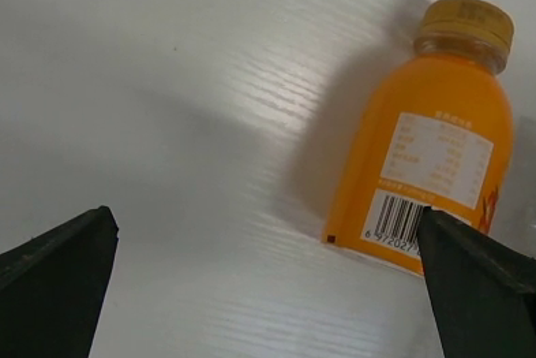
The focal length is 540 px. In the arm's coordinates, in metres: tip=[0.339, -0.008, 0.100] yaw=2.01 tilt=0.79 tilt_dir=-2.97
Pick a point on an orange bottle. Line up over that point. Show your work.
Orange bottle: at (434, 144)
Going straight down, the gripper lands at: (218, 171)
Error right in the picture ≈ 0.072 m
Error up in the picture ≈ 0.016 m
Picture right, in the arm's axes = (cos(yaw), sin(yaw)) = (cos(2.01), sin(2.01)) = (-0.425, 0.905)
Picture up, in the arm's axes = (-sin(yaw), cos(yaw)) = (-0.905, -0.425)
Move = error right × picture right + error up × picture up = 0.072 × (-0.425, 0.905) + 0.016 × (-0.905, -0.425) = (-0.045, 0.058) m
Goal = tip + move = (0.339, -0.008) + (-0.045, 0.058) = (0.294, 0.050) m
Distance to move = √((-0.045)² + 0.058²) = 0.073 m
Lined up before the move (within 0.02 m)? 0.073 ≥ 0.02, so no
